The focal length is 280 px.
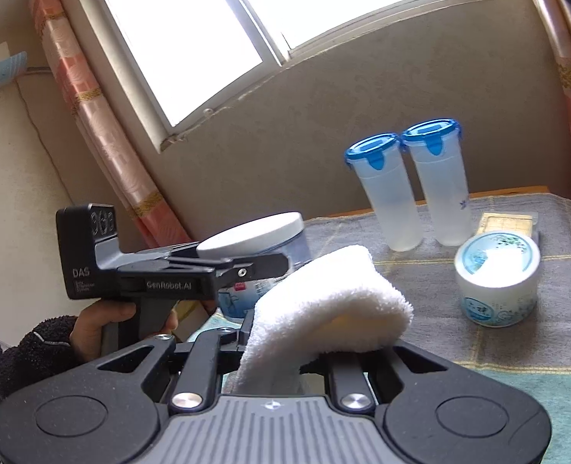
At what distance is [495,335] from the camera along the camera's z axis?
0.693 ft

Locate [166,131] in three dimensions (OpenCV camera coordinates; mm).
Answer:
(-570, -497, 1248)

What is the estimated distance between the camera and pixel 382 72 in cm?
59.0

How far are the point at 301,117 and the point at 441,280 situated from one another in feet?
2.040

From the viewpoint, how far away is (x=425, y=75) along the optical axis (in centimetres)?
53.7

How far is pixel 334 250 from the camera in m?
0.511

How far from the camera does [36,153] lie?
3.979ft

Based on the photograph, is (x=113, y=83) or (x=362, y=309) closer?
(x=362, y=309)

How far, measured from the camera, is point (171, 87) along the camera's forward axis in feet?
3.654

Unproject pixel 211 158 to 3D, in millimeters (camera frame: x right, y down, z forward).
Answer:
(-282, -290, 1062)

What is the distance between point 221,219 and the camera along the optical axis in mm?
1250

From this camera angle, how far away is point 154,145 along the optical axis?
1.218m

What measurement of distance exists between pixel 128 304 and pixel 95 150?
1398 millimetres

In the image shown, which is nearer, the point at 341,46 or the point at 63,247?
the point at 63,247

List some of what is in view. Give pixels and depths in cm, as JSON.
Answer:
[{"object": "folded white towel", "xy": [331, 294], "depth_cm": 7.8}, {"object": "yellowish packet", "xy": [507, 222], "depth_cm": 29.8}, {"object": "grey cloth-covered table", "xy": [416, 279], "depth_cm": 34.4}]

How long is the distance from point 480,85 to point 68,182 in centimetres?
199.6

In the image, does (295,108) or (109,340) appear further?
(295,108)

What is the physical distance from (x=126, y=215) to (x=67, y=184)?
1.550ft
